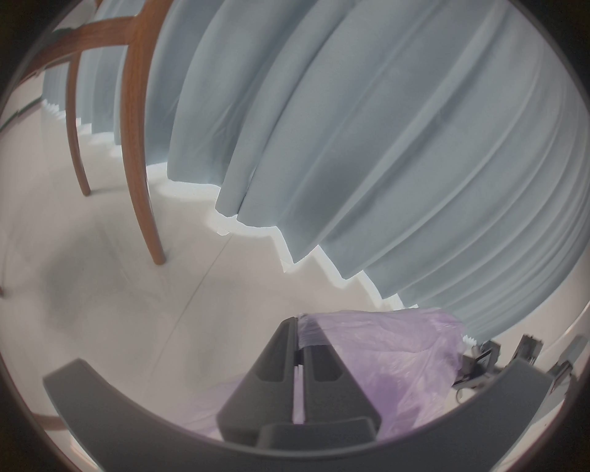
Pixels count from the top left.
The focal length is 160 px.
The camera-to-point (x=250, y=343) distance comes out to 28.5cm.
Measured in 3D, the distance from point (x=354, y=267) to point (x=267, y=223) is 30.4cm.
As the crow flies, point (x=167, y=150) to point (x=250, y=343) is 54.8cm.
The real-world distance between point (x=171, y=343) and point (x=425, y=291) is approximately 82.5cm.
